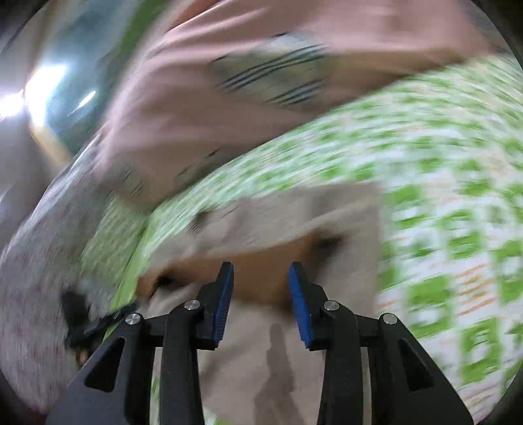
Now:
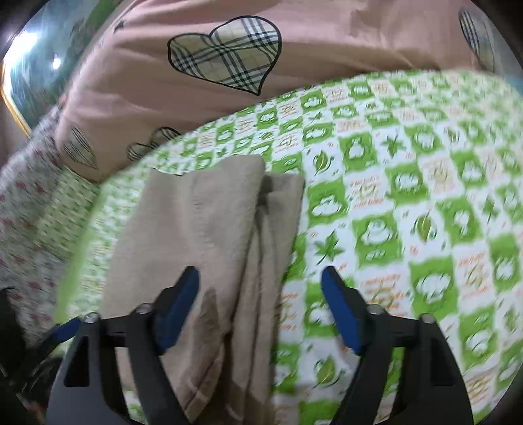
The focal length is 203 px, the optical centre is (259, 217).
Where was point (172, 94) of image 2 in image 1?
[223, 116]
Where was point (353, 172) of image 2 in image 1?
[425, 174]
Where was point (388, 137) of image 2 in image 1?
[446, 136]
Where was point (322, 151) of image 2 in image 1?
[390, 157]
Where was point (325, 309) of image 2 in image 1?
[421, 312]
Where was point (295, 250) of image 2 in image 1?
[385, 258]
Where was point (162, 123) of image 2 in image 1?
[217, 146]
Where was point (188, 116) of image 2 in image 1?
[242, 138]
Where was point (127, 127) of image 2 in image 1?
[178, 153]
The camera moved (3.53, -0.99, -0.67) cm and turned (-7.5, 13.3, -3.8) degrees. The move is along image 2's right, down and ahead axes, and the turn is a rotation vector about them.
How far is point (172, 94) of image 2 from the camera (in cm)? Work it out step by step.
In image 1: (223, 116)
Lens distortion: too large to triangulate
Depth by eye ≈ 30.7 cm
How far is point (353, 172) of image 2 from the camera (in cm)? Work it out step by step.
In image 1: (425, 174)
Lens distortion: too large to triangulate
Depth by eye ≈ 17.7 cm
